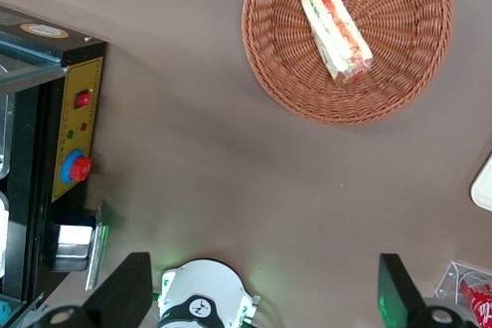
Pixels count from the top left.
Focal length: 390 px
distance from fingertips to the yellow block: Yellow block not visible
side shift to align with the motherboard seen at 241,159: Not in frame
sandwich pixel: 336,34
